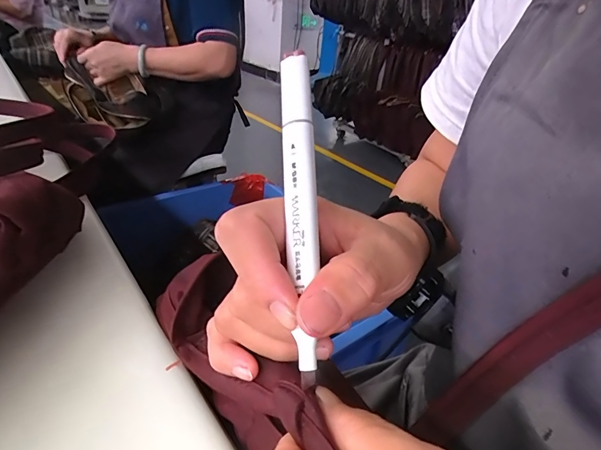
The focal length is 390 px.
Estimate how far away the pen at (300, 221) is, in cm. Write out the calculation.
Edges: (293, 55), (308, 387)
Actual size across the line of sight ≈ 13.0 cm
Apparent size = √((308 - 293)² + (387 - 55)²) = 332 px
Distance = focal length × actual size / apparent size = 390 × 13.0 / 332 = 15.3 cm
